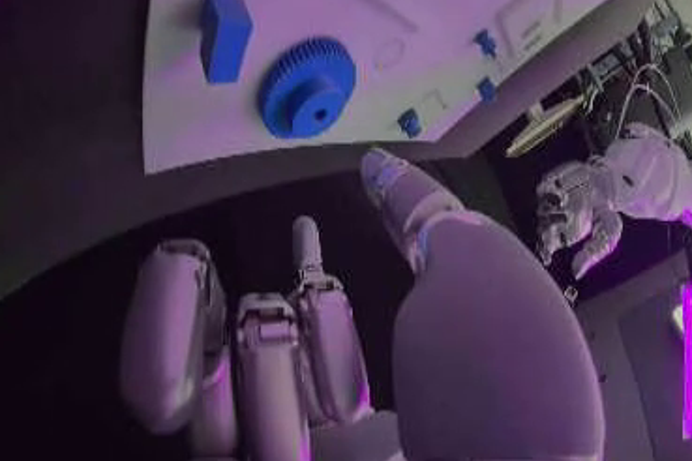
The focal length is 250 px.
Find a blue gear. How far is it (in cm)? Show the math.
Pixel: (308, 87)
Edge pixels: (268, 128), (346, 50)
Apparent span = √((346 − 268)² + (128 − 50)²) = 110 px
Actual span ≈ 5.7 cm
Distance from the camera = focal length × actual span / apparent span = 250 × 5.7 / 110 = 13.0 cm
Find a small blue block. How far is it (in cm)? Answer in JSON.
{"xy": [224, 27], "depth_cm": 5.8}
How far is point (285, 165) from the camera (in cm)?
22.5
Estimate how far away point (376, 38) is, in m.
0.134
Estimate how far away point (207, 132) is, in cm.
12.4
